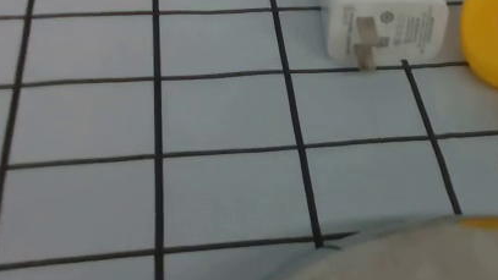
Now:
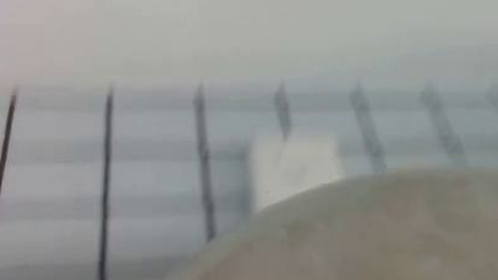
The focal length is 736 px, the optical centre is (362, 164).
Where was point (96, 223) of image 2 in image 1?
[144, 32]
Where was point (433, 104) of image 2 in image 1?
out of view
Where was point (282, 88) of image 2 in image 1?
out of view
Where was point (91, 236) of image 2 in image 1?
[140, 46]
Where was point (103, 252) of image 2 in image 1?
[155, 63]
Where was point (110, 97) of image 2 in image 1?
out of view
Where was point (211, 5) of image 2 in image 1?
out of view
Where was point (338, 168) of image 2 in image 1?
out of view
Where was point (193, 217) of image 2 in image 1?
[258, 24]
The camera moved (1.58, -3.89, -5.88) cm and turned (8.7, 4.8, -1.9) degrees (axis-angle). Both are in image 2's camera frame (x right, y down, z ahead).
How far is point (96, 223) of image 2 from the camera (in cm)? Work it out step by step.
Same point in image 1: (144, 32)
Lens distortion: small
Without the rotation = (144, 32) rotated by (-8.7, -4.8, 1.9) degrees = (82, 135)
Disparity in y = 135 - 223 = -88 px
Pixels from centre = 135 - 164 = -29 px
Depth = (focal length * move down - pixels from centre * move ahead) / disparity = (736 * (-3.89) - (-29) * (-5.88)) / (-88) = (-2863.04 - 170.52) / (-88) = -3033.56 / (-88) = 34.5 cm
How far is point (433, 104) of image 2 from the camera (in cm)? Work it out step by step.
Same point in image 1: out of view, so can't triangulate
Depth: about 48.3 cm
